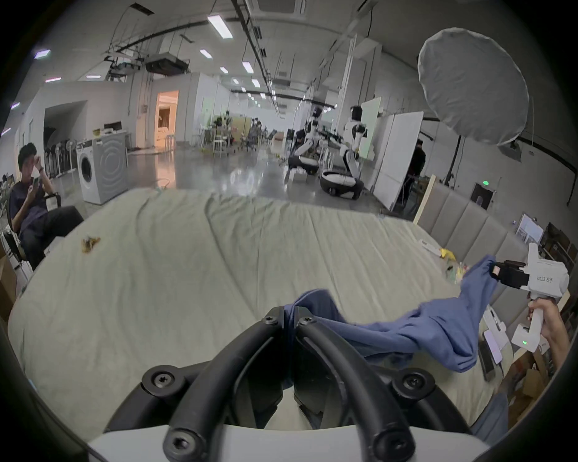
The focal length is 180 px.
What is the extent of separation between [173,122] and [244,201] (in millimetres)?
6938

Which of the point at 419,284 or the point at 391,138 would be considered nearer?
the point at 419,284

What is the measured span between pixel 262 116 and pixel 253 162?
3.27 meters

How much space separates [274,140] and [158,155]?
4123 millimetres

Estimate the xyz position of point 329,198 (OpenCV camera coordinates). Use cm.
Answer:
(63.9, -51.7, 272.5)

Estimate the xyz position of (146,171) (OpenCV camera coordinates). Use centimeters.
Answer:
(-306.6, -127.3, 283.3)

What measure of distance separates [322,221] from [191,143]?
263.00 inches

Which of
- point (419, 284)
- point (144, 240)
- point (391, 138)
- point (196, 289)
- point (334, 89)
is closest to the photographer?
point (196, 289)

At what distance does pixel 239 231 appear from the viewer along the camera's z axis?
0.63 m

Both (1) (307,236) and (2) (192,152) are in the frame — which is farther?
(2) (192,152)

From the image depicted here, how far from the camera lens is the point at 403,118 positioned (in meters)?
2.26

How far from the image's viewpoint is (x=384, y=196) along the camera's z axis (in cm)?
289.1

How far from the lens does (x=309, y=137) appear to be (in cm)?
357.6

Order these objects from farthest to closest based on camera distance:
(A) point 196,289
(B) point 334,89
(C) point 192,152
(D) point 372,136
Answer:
(B) point 334,89 > (C) point 192,152 > (D) point 372,136 > (A) point 196,289

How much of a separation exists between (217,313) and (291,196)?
235.0 cm

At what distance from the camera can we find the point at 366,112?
10.735 feet

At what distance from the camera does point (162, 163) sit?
342.4cm

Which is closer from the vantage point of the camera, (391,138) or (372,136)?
(391,138)

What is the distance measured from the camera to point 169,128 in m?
4.90

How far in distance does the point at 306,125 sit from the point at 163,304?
430.0 cm

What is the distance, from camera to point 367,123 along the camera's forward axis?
10.690 feet

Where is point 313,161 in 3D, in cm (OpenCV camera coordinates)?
(56.1, -157.8, 378.9)

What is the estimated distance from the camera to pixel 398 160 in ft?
8.09
